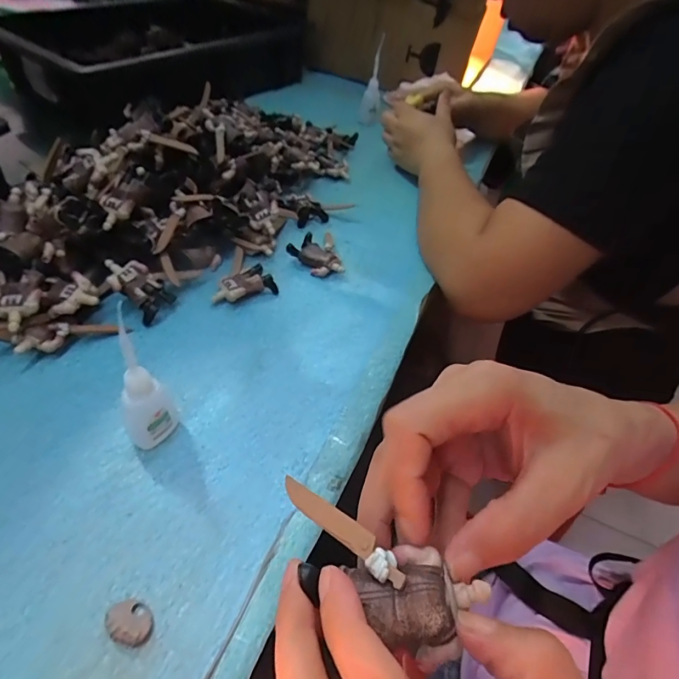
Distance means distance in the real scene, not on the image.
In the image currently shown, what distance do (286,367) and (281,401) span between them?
33 mm

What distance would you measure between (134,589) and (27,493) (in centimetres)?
9.5

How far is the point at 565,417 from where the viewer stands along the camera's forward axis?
0.164 meters

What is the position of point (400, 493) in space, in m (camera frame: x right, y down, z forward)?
(0.021, 0.052, 0.149)

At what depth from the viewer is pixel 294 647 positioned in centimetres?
13.0

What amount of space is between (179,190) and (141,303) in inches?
5.13

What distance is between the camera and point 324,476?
30.3 cm

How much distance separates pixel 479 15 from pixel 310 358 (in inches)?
24.57

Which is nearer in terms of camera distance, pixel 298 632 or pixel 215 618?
pixel 298 632

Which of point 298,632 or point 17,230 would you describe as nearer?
point 298,632

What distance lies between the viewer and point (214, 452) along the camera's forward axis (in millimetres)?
307

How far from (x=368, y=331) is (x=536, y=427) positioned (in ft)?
0.817

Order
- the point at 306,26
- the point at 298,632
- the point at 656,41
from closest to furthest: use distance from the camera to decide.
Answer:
the point at 298,632 → the point at 656,41 → the point at 306,26

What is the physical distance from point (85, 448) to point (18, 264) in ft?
0.491

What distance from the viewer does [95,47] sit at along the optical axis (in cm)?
67.7

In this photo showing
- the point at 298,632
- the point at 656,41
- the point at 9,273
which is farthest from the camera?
the point at 656,41

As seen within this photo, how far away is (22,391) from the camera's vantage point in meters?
0.319

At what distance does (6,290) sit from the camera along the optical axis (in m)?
0.324

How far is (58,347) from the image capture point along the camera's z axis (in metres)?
0.342

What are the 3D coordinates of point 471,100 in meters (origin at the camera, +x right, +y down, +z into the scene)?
(0.195, -0.354, 0.648)

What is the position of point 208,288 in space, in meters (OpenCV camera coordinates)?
(-0.124, -0.049, 0.416)

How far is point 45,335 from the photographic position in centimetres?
33.4

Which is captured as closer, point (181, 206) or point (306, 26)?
point (181, 206)
